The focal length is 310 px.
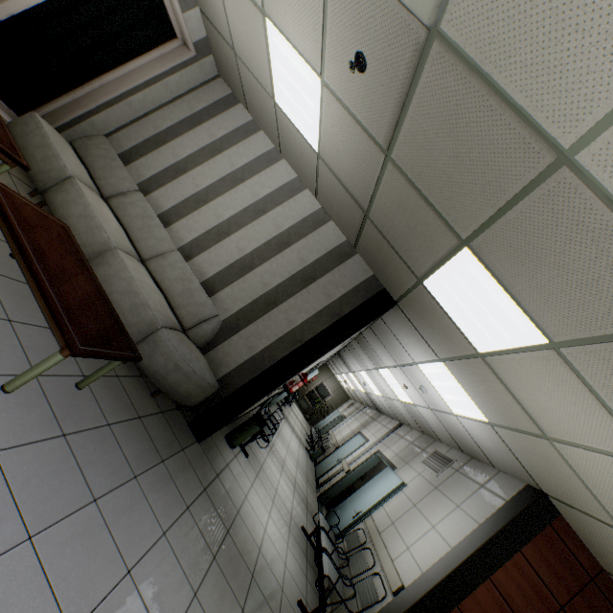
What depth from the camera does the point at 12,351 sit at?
2.21m

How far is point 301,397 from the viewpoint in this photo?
21.4 metres

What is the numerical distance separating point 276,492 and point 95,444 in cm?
415

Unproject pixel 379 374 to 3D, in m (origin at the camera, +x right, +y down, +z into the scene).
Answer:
(1.98, 1.85, 8.30)

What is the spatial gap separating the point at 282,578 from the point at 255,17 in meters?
6.46

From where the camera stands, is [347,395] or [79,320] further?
[347,395]

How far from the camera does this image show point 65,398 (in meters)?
2.39

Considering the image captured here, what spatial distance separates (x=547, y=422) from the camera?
2930 millimetres

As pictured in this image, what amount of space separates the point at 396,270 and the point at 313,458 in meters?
10.2

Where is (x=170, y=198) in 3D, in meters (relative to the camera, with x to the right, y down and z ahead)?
(-2.13, -1.70, 4.83)

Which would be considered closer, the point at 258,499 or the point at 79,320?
the point at 79,320

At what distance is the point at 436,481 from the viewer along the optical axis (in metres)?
5.61

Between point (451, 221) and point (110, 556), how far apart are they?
10.9 feet

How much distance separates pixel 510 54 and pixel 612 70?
0.44 meters

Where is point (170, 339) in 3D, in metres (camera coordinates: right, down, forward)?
(-1.58, 0.38, 3.54)

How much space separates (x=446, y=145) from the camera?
2.08 metres

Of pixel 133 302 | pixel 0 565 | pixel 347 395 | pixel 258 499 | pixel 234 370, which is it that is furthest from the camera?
pixel 347 395

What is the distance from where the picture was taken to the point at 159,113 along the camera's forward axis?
17.0ft

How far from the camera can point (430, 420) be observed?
6500 mm

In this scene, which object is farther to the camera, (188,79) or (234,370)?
(188,79)

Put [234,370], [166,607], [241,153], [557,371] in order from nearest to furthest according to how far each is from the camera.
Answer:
[166,607] → [557,371] → [234,370] → [241,153]

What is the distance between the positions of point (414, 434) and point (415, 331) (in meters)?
5.09

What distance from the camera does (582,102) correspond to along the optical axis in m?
1.33
